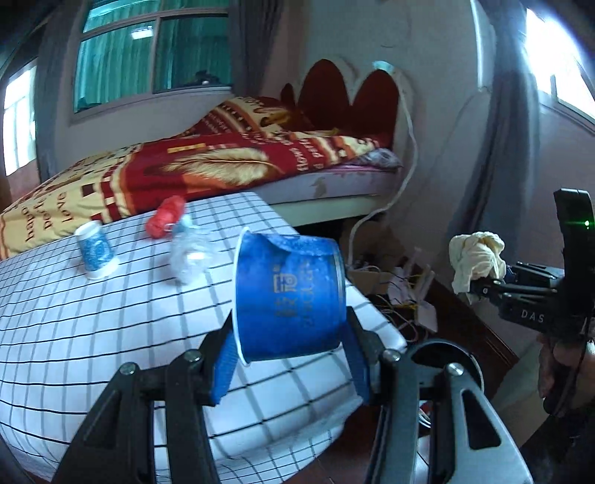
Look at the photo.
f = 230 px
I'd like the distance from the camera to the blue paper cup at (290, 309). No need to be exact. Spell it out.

One hundred millimetres

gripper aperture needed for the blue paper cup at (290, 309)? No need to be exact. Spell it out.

Fifty-one millimetres

